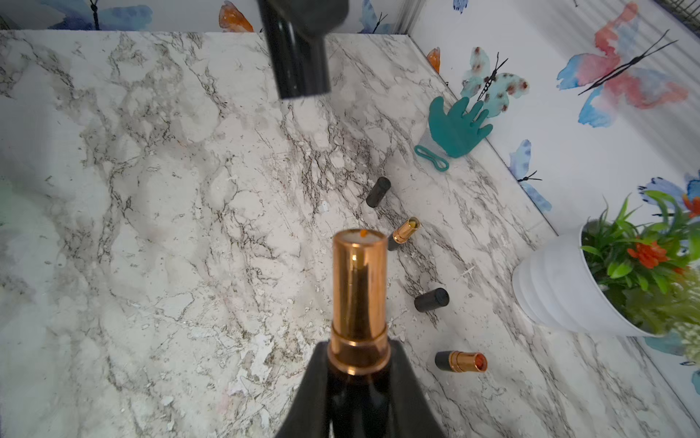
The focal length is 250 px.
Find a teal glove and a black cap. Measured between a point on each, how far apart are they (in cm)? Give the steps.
Teal glove: pixel (453, 134), depth ≈ 47.2 cm
Black cap: pixel (382, 186), depth ≈ 32.6 cm
Gap across the image ≈ 18.9 cm
Depth gap = 47.2 - 32.6 = 14.6 cm
Total distance = √(gap across the image² + depth gap²) = √(18.9² + 14.6²) = 23.9 cm
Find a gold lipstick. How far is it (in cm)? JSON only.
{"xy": [404, 231], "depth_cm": 29.6}
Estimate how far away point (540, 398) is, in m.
0.311
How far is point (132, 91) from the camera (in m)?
0.324
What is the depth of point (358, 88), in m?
0.466
